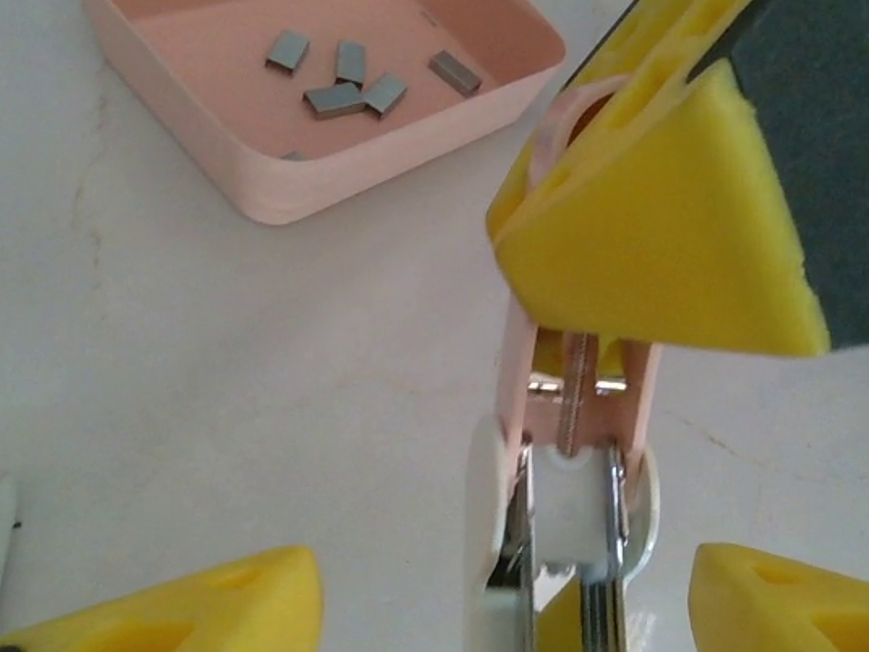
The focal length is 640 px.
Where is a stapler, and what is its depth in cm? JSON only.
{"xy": [495, 568], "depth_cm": 9.6}
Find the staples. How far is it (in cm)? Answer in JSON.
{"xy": [334, 101], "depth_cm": 28.1}
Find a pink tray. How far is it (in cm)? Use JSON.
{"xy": [383, 171], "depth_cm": 26.4}
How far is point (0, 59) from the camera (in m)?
0.24
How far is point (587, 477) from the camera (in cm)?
10.0
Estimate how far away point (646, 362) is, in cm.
9.5
